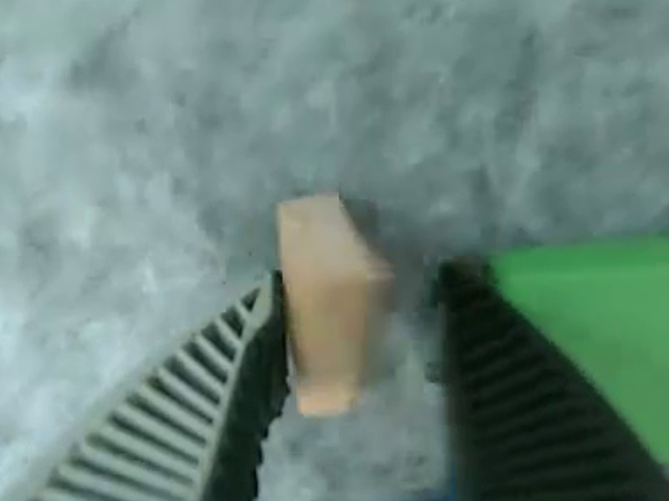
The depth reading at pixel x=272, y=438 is 125 millimeters.
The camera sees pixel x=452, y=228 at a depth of 110 millimeters.
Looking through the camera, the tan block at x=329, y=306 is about 101 millimeters away.
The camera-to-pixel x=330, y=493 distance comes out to 130 millimeters.
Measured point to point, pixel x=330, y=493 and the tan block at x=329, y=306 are 42 millimeters apart.
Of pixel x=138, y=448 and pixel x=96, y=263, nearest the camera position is pixel x=138, y=448.
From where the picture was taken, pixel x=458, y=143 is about 105 millimeters away.
